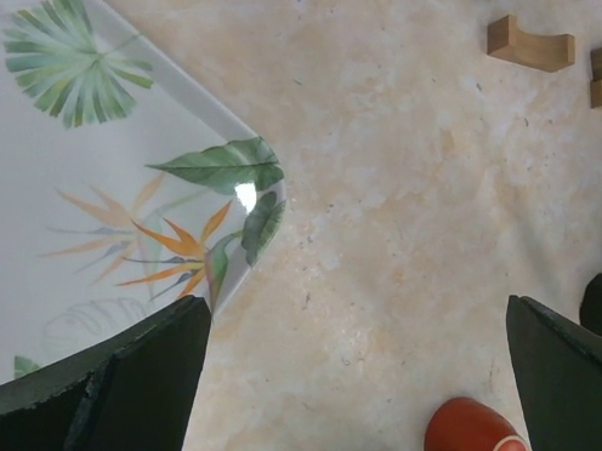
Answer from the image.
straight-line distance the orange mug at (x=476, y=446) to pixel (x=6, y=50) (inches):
14
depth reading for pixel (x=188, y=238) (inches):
13
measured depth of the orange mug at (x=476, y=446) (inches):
13
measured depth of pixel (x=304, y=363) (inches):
14
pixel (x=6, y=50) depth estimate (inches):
11
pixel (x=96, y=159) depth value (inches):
12
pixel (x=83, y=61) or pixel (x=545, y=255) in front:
pixel (x=83, y=61)
